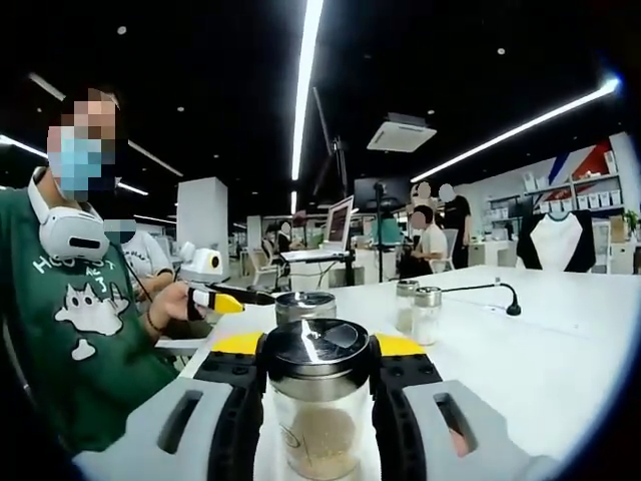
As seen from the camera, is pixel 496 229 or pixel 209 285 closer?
pixel 209 285

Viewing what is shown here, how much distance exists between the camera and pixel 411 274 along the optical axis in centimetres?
221.8

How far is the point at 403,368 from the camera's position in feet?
0.22

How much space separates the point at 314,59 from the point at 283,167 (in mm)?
3026

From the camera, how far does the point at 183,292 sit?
0.32 meters

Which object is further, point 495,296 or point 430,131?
point 430,131

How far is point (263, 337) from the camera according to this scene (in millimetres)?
97

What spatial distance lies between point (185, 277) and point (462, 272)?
1026mm

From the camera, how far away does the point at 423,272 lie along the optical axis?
2078 millimetres

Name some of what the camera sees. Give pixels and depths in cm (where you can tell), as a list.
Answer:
- dark lid (318, 346): 8.8 cm
- person (80, 301)

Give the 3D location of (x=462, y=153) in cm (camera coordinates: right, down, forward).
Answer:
(280.1, -168.2, 316.4)

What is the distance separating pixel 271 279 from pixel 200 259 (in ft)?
8.23

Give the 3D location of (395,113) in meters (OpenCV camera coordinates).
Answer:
(1.088, -1.787, 2.462)

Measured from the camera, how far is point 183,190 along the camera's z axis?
3202 millimetres

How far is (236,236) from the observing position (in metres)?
4.95

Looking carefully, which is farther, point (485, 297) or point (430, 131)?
point (430, 131)

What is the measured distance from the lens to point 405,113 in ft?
8.10

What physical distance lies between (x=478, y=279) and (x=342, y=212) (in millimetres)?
672
